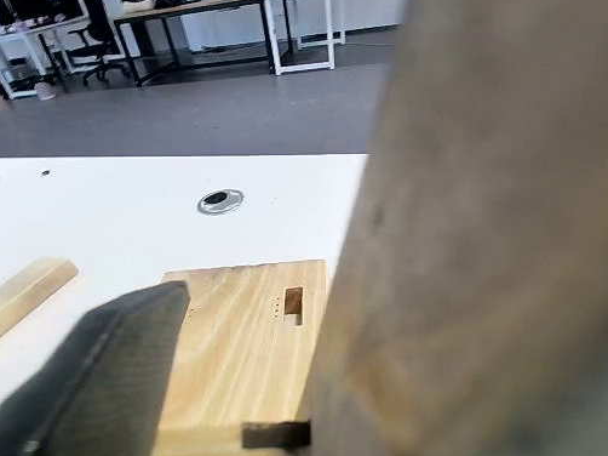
Where along the depth axis is point <543, 273>, counting from the camera? 7.5 cm
Depth to point <414, 308>, please. 8.0 cm
Need the closer of point <600, 183> and point <235, 183> to the camera. point <600, 183>
Nearer to camera: point <251, 268>, or point <116, 357>? point <116, 357>
Work out how far point <377, 378> is from the camera's viewpoint. 8.6 cm
